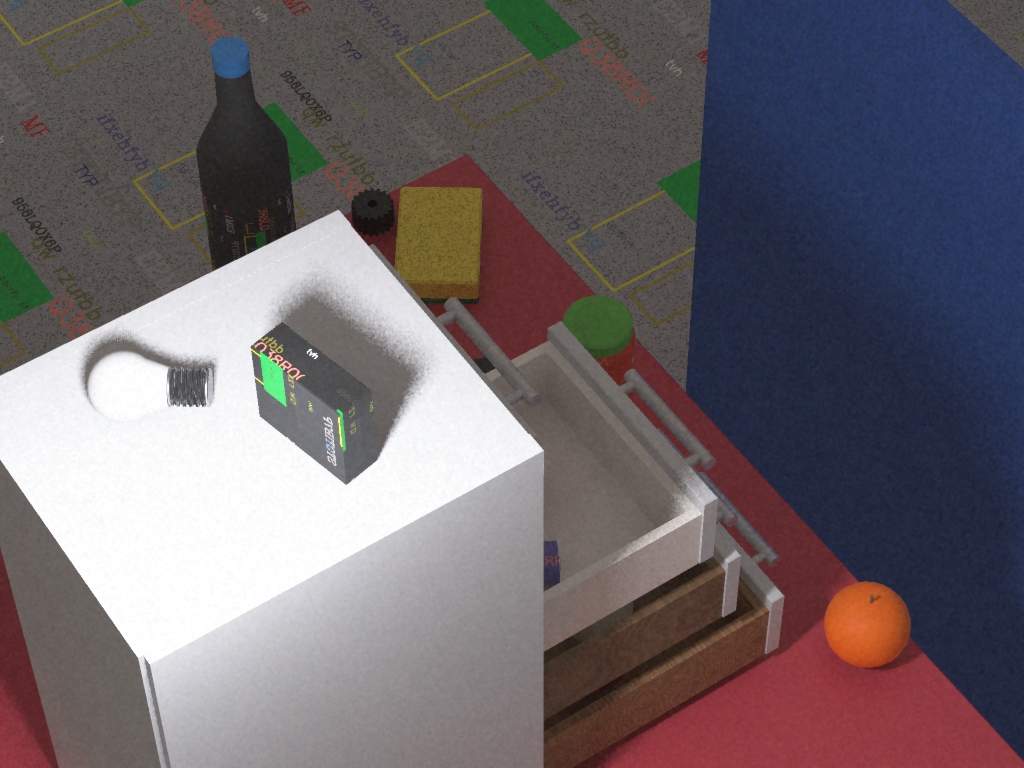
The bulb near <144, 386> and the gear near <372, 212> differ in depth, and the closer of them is the bulb.
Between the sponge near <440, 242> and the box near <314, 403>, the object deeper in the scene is the sponge.
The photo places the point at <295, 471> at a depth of 1.73 m.
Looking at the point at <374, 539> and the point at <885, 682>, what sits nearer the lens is the point at <374, 539>.
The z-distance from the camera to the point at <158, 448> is 1.74 m.
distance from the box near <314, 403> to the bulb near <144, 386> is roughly 0.12 m
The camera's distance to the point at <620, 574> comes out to 1.97 m.
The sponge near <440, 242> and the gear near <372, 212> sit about 0.07 m from each other.
